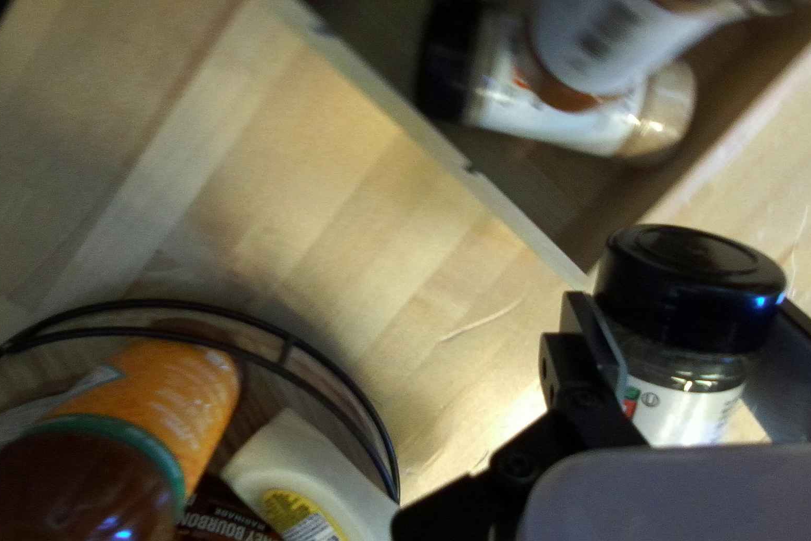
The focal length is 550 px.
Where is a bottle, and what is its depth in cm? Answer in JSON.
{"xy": [81, 490], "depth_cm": 15.3}
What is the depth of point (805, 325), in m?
0.132
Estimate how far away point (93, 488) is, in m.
0.155
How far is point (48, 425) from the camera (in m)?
0.166
